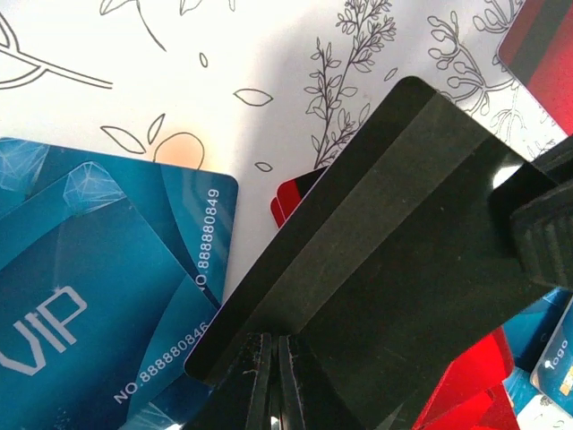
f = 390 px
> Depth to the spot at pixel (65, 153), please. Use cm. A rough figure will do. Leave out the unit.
8
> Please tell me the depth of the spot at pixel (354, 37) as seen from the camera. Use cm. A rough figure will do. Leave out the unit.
11
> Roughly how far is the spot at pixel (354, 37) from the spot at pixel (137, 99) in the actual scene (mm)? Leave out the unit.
61
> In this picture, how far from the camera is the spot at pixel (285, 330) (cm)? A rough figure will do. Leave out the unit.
10
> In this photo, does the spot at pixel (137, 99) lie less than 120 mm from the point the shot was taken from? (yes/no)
yes
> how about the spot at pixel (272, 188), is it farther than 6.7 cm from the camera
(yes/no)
yes
